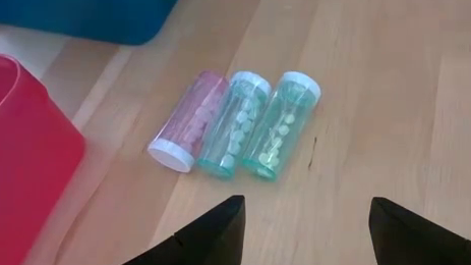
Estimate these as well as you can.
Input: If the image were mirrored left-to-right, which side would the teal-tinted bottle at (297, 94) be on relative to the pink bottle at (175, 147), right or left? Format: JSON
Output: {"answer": "left"}
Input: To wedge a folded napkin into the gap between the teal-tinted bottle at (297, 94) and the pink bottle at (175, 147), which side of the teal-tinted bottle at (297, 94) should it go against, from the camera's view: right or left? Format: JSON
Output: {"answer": "left"}
